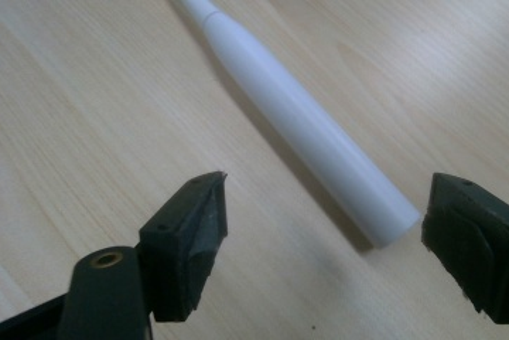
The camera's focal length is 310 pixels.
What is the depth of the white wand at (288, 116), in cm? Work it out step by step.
Actual size ~ 2.5 cm
Edge pixels: (275, 130), (311, 96)
Size in pixels = sqrt((311 - 275)**2 + (130 - 96)**2) = 50 px
Distance = focal length * actual size / size in pixels = 310 * 2.5 / 50 = 15.5 cm
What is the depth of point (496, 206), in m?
0.074
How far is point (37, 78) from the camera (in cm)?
15.5
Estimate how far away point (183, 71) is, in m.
0.174
